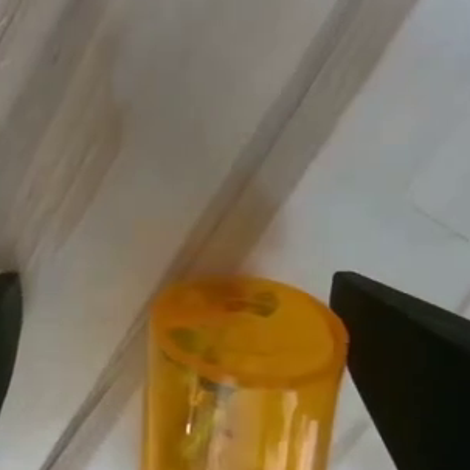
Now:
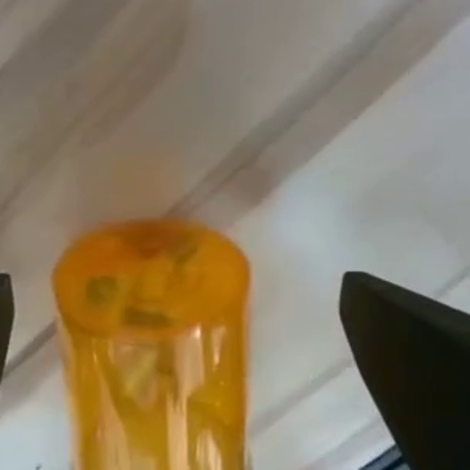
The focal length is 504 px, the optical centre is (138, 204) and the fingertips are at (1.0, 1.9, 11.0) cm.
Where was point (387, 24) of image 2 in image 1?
[324, 49]
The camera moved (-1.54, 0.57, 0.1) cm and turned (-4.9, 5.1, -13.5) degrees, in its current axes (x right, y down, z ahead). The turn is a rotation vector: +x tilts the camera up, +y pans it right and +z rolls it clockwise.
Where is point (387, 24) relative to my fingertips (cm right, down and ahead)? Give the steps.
Match in image 1: (324, 49)
Lens distortion: small
With the camera's turn undone = (324, 49) rotated by (4.9, -5.1, 13.5) degrees = (315, 49)
Disparity in x = 315 - 387 = -72 px
Pixels from centre = 315 - 138 = 177 px
Depth = (focal length * move right - pixels from centre * move ahead) / disparity = (504 * (-1.54) - 177 * 0.1) / (-72) = (-776.16 - 17.7) / (-72) = -793.86 / (-72) = 11.0 cm
Right of the camera = (x - centre x) * depth / focal length = (387 - 138) * 11.0 / 504 = 5.4 cm
Down from the camera = (y - centre y) * depth / focal length = (24 - 204) * 11.0 / 504 = -3.9 cm
From the fingertips = (right, down, depth) - fingertips = (5.4, -3.9, 11.0) - (1.0, 1.9, 11.0) = (4.4, -5.8, 0.0) cm
Is that point where the fingertips would close? no
